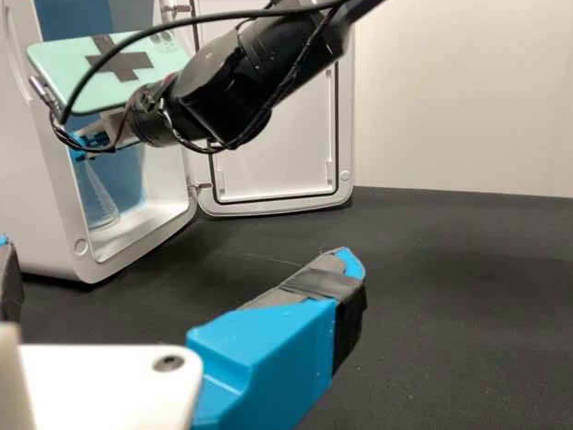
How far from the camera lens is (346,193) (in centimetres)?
65.7

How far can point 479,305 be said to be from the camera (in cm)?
37.4

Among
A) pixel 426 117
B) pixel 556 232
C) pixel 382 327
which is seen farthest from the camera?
pixel 426 117

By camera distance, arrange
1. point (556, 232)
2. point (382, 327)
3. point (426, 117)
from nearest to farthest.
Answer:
point (382, 327) < point (556, 232) < point (426, 117)

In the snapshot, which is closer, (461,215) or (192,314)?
(192,314)

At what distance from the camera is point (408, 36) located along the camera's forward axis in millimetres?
705

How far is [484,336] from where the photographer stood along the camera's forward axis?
332 mm

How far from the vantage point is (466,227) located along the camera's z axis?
54.7 centimetres

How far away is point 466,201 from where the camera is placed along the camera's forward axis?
0.642 meters

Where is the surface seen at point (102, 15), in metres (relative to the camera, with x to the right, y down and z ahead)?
(-0.233, -0.252, 0.534)

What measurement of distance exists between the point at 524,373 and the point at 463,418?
0.221 ft

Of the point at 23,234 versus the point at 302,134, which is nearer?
the point at 23,234

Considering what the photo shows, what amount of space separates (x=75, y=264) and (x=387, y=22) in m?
0.611

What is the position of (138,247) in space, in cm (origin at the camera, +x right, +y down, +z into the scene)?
(-17.4, 3.9, 48.9)

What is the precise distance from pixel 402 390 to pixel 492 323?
11.8 centimetres

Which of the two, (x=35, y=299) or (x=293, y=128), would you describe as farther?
(x=293, y=128)

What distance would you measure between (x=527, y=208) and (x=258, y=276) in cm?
41.5

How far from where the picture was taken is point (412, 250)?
48.9 cm

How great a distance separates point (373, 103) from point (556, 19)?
289 mm

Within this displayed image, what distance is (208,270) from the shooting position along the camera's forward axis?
0.463 meters

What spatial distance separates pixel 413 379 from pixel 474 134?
545mm

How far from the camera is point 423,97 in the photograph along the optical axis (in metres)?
0.726

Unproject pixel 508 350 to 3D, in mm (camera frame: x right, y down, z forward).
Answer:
(167, 102, 315)
